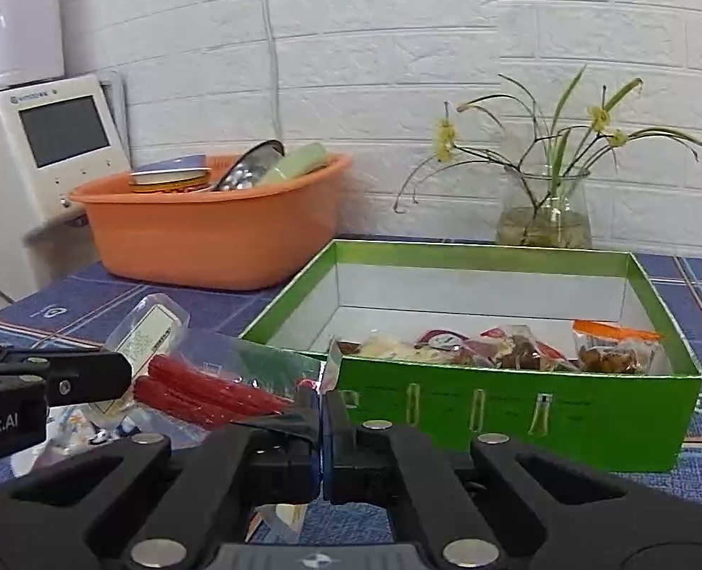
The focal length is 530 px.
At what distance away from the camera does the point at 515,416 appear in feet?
0.915

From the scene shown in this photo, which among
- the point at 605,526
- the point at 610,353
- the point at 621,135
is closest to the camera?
the point at 605,526

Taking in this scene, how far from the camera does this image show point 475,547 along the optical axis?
0.058 m

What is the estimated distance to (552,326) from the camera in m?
0.454

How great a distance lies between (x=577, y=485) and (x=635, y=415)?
226 mm

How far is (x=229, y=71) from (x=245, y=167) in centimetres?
28.4

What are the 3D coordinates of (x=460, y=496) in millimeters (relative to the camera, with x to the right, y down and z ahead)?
(16, 30, 71)

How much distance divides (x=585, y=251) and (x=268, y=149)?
0.347m

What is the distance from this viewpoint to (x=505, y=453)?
84 millimetres

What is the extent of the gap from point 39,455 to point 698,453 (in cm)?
41.8

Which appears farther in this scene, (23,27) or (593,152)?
(23,27)

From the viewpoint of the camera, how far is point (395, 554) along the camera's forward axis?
5.7cm

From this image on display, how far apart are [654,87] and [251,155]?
49.1 centimetres

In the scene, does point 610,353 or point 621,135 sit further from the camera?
point 621,135

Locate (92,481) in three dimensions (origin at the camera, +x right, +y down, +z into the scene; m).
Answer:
(-0.041, 0.032, 0.075)

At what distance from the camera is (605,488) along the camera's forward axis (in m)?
0.069

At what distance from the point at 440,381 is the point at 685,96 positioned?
1.723 feet

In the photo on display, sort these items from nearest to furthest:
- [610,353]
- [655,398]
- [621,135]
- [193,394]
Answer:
[193,394]
[655,398]
[610,353]
[621,135]

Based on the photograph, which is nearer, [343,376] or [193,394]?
[193,394]

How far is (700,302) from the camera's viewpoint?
0.481 m

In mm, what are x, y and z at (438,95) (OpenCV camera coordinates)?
(115, -242, 648)

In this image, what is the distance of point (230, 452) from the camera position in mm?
85

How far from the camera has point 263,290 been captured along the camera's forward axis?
1.878 ft
